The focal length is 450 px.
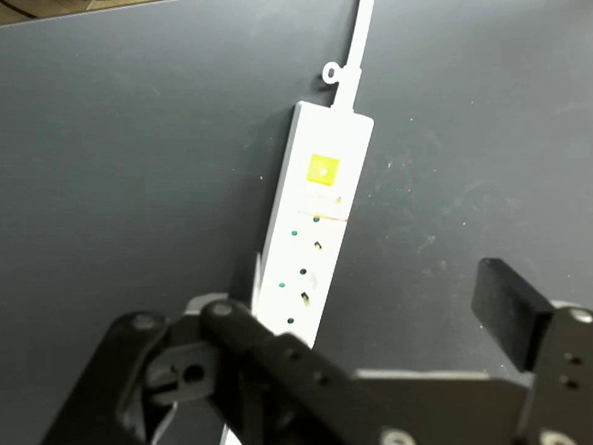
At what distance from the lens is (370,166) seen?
1.160 feet

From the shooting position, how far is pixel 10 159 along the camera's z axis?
0.317 m

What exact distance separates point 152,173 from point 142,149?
19 mm

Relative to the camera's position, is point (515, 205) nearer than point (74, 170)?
No

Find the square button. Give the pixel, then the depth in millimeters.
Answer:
[323,170], 311 millimeters

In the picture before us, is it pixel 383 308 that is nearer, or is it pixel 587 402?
pixel 587 402

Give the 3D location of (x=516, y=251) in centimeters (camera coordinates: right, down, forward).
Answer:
(19.0, 2.5, 39.7)

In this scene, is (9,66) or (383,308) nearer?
(9,66)

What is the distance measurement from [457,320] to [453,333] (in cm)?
1.3

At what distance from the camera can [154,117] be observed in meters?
0.320

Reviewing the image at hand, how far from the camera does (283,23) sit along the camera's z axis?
12.34 inches

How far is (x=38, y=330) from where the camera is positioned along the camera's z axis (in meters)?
0.358

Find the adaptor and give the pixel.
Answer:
[315, 260]

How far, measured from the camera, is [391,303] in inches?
15.56

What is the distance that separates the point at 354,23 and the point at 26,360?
365mm

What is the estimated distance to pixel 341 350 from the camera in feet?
1.322

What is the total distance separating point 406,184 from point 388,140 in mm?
39

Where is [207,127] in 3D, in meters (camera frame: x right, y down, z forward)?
(-0.065, -0.069, 0.327)

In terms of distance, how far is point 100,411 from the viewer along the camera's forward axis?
82mm
